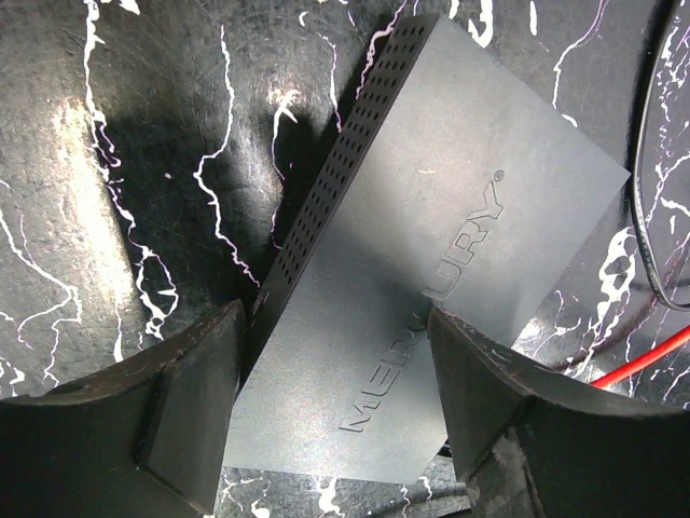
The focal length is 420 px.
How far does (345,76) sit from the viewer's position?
0.130 meters

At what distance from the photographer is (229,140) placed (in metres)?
0.127

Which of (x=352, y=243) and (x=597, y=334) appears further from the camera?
(x=597, y=334)

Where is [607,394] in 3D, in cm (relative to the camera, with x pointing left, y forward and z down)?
(-4.8, 7.7, 2.4)

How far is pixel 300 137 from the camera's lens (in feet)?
0.438

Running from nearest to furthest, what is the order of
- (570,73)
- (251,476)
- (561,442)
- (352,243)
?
1. (561,442)
2. (352,243)
3. (570,73)
4. (251,476)

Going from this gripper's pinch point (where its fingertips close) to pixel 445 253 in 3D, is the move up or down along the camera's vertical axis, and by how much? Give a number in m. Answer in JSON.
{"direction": "up", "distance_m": 0.023}

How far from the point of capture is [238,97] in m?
0.123

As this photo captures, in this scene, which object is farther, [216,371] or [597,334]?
[597,334]

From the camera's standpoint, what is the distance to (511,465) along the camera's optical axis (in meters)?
0.079

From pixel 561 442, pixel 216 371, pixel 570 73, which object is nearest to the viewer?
pixel 561 442

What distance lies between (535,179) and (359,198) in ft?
0.204

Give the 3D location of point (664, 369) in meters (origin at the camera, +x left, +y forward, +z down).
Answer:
(-0.209, 0.273, 0.070)

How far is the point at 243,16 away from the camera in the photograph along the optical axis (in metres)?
0.115

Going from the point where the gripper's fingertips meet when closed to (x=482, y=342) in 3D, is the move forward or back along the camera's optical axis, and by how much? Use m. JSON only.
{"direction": "back", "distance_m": 0.041}

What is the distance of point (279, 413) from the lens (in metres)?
0.146

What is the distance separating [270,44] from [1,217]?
89 millimetres

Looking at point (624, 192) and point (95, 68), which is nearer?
point (95, 68)

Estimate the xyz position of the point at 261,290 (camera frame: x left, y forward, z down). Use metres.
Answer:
(0.030, 0.149, 0.010)

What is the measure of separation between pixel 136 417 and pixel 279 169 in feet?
0.294

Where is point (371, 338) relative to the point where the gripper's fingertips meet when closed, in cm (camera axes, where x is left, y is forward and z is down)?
(-1.0, -0.4, 0.7)

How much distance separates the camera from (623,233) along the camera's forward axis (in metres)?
0.204

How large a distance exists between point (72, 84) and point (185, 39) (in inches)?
1.24

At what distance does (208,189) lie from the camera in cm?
13.1

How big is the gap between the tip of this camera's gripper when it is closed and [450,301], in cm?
3.9

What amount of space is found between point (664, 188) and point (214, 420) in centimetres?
22.2

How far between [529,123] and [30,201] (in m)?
0.148
